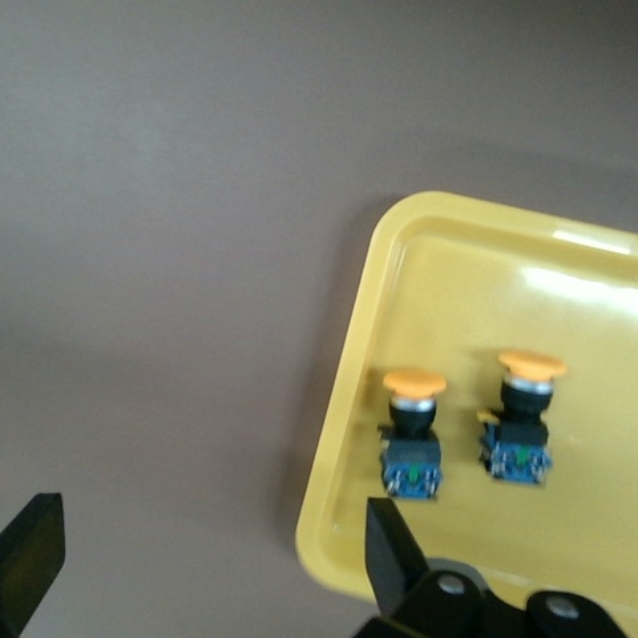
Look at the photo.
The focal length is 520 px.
Input: How far are the gripper fingertips from the yellow tray seen at 596,285, in m? Roughly is fine.
Output: 0.30 m
